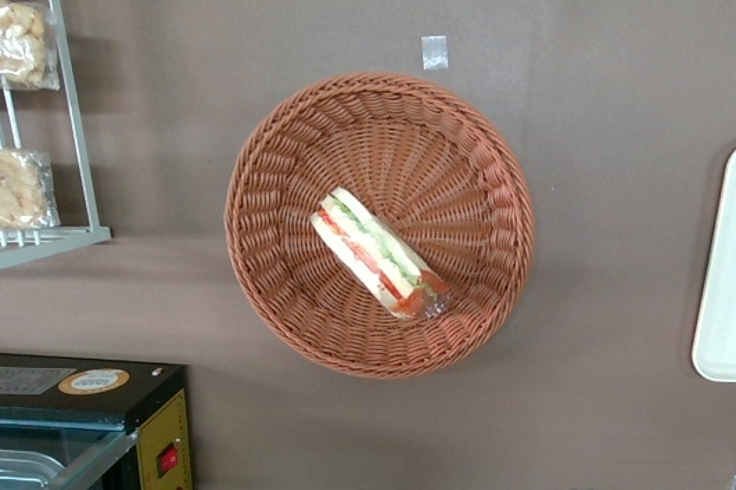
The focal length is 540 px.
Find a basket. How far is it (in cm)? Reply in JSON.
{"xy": [471, 172], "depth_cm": 53.5}
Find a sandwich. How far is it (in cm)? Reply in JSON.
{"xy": [377, 253], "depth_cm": 47.3}
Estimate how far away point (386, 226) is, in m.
0.504
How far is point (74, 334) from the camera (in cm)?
60.5
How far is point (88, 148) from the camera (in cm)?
54.8
